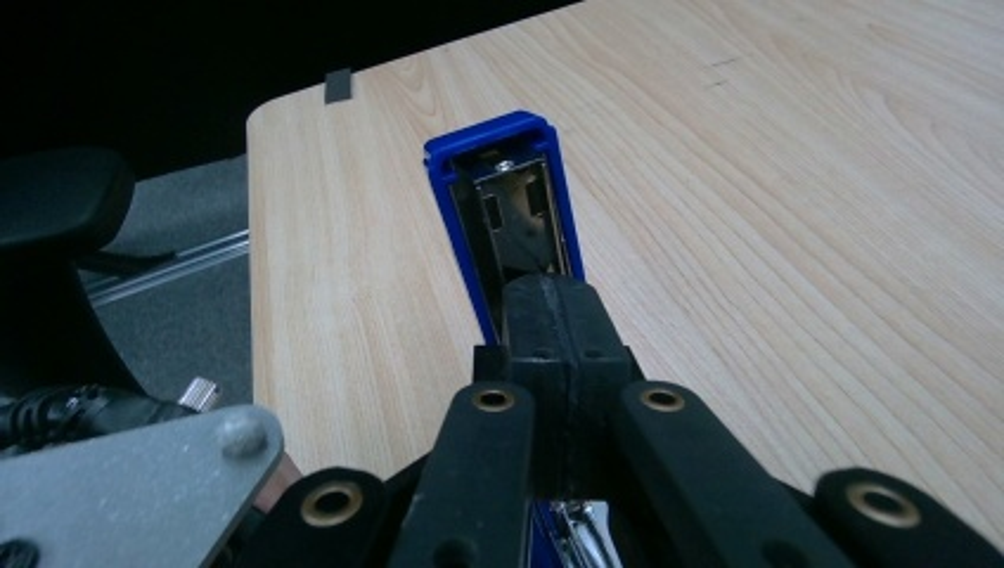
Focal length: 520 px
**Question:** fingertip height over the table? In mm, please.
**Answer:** 92

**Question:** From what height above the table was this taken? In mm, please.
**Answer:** 182

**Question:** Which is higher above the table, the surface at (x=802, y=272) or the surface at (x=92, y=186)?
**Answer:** surface at (x=92, y=186)

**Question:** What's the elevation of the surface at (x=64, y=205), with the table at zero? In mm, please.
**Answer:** 42

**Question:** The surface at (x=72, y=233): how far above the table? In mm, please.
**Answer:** 38

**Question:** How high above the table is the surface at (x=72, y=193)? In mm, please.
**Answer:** 42

